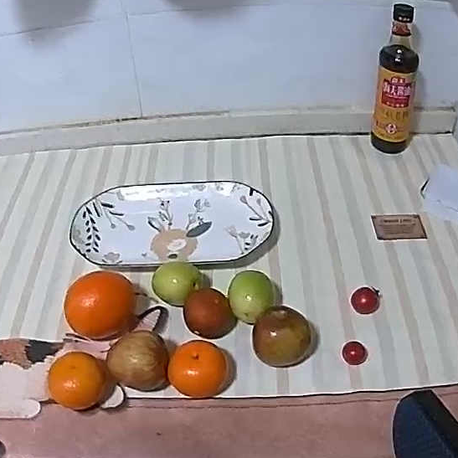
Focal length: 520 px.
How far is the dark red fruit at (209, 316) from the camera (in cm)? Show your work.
True size ≈ 6.2 cm
Edges: (195, 288), (219, 337)
Size in pixels = √((219 - 195)² + (337 - 288)²) = 55 px
Distance from the camera = focal length × true size / size in pixels = 520 × 6.2 / 55 = 58.6 cm
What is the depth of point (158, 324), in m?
0.628
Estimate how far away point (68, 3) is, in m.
0.720
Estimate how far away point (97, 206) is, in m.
0.759
